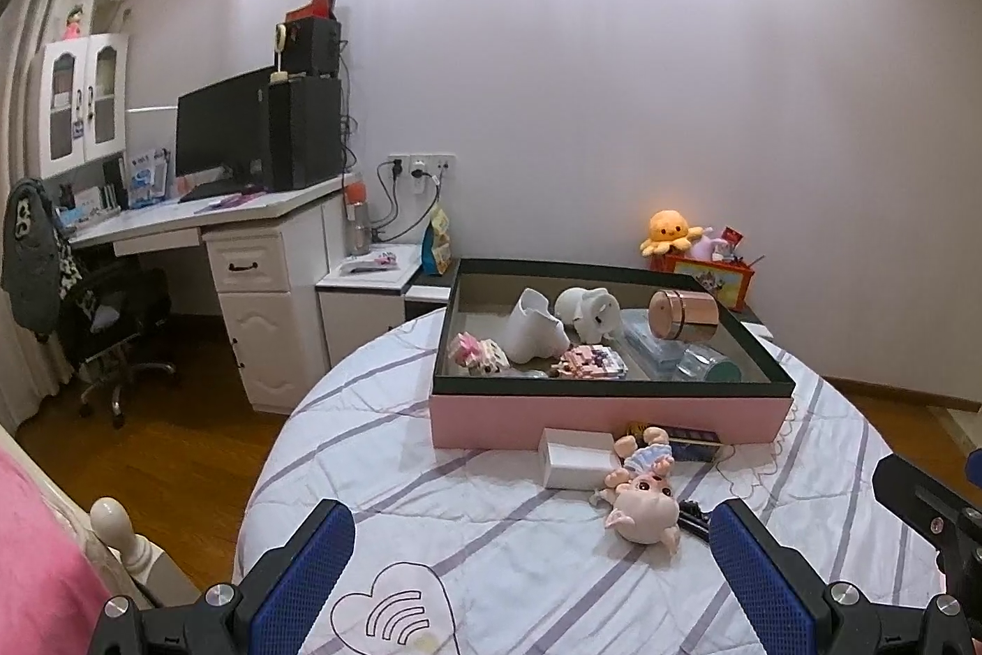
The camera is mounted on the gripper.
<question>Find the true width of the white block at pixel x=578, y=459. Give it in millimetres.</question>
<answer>~51 millimetres</answer>
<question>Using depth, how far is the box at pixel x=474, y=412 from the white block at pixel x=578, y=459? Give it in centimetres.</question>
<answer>~7.5 centimetres</answer>
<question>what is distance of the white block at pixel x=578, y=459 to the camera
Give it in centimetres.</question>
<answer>~27.2 centimetres</answer>
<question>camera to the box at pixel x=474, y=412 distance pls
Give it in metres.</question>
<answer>~0.283 metres</answer>
